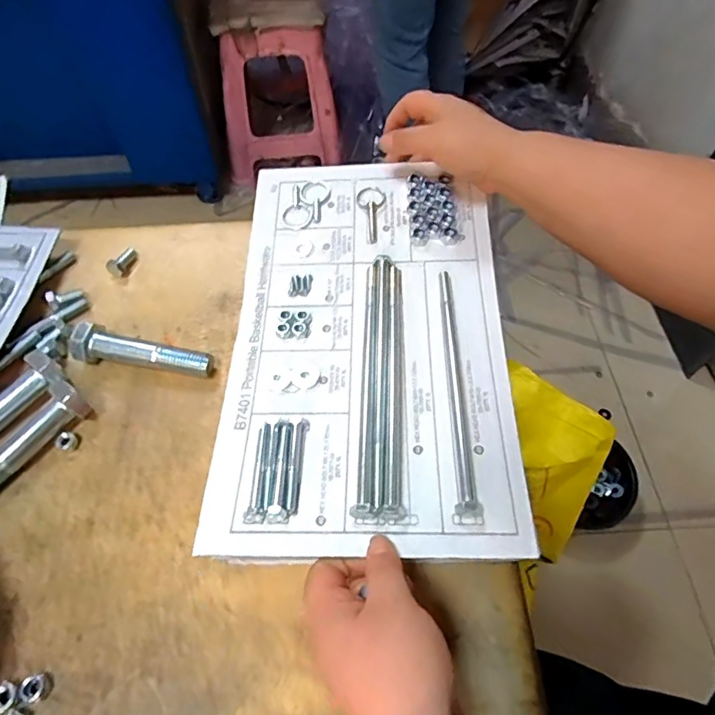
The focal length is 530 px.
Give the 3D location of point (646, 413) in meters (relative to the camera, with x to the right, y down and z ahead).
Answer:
(0.699, 0.135, 1.274)

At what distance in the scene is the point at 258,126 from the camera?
1.977 m

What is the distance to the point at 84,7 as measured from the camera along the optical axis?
4.048ft

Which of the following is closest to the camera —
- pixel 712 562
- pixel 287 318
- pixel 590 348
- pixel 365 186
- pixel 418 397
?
pixel 418 397

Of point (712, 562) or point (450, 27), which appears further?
point (450, 27)

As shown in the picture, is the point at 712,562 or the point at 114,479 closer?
the point at 114,479

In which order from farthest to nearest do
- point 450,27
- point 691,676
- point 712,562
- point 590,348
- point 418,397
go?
point 450,27
point 590,348
point 712,562
point 691,676
point 418,397

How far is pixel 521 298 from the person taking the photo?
1.454m

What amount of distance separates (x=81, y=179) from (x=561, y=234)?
1.574m

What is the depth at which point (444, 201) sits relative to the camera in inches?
19.76

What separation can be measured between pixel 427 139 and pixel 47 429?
15.85 inches

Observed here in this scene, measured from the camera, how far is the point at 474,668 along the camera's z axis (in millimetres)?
360

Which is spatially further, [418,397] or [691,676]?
[691,676]

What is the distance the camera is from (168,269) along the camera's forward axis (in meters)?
0.564

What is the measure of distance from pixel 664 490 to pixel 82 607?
1.174 m

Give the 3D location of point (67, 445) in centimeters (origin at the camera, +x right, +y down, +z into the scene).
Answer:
(-24.4, 7.4, 44.3)

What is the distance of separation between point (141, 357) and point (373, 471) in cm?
24.8

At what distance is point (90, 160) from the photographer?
1543 millimetres

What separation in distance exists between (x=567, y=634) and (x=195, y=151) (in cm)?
155.0

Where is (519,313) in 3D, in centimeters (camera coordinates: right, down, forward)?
(43.9, -12.0, 143.0)

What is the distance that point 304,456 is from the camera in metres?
0.383

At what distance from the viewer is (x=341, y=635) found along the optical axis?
0.929ft

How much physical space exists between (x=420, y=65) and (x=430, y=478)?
125.1cm
